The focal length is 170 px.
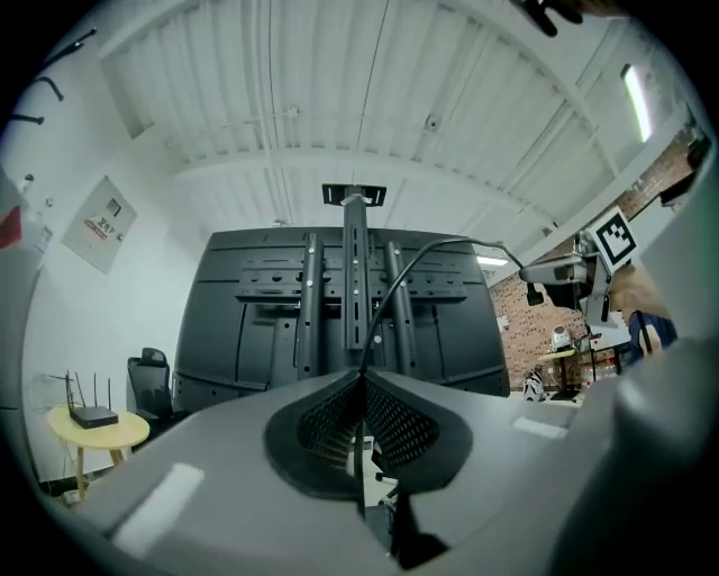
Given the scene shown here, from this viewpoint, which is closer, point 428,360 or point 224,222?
point 428,360

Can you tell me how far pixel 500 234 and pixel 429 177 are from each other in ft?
6.610

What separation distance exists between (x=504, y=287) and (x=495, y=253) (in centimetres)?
121.8

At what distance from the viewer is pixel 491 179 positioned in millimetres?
1546

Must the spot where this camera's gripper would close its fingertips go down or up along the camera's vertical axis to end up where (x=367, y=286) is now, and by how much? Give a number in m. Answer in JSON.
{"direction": "up", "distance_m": 0.059}

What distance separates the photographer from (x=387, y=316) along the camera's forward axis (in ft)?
1.507

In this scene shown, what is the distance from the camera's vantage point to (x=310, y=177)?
1.590m

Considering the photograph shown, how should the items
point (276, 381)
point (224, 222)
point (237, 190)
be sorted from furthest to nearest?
point (224, 222)
point (237, 190)
point (276, 381)

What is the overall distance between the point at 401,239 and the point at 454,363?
0.479 meters

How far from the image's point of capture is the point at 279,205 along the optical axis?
6.056 feet

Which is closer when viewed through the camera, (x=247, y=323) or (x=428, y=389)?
(x=428, y=389)

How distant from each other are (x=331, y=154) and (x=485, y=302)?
5.435ft

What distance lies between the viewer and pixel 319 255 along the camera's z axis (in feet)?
1.359

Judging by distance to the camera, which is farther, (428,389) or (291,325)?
(291,325)

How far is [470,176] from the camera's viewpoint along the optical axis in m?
1.559

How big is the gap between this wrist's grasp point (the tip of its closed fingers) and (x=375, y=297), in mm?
320

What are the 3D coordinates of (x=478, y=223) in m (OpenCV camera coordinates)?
(1.821, -1.014, 2.242)

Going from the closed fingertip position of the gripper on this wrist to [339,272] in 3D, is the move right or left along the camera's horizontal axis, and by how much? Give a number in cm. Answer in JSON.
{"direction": "left", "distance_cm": 6.4}

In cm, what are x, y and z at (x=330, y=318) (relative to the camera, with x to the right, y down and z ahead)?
(-8.1, 8.2, 45.0)

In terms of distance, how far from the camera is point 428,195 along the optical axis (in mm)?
1843

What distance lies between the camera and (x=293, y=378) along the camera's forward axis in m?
0.375

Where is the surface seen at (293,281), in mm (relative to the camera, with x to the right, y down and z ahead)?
(-175, -17, 427)

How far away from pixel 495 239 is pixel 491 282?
1469 mm

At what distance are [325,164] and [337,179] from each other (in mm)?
313

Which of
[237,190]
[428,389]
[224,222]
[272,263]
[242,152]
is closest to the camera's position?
[428,389]

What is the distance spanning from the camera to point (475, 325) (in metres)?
0.515

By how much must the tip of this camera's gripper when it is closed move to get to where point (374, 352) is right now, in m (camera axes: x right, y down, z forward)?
(0.028, 0.113, 0.311)
